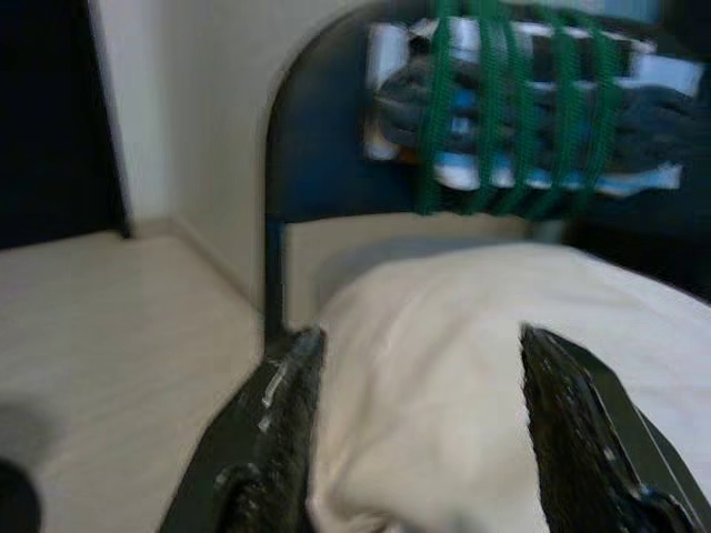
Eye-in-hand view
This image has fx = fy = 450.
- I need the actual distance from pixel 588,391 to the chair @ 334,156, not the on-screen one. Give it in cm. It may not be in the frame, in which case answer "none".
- Around 30.0 centimetres.
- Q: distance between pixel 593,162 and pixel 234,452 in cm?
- Around 36.9 centimetres.
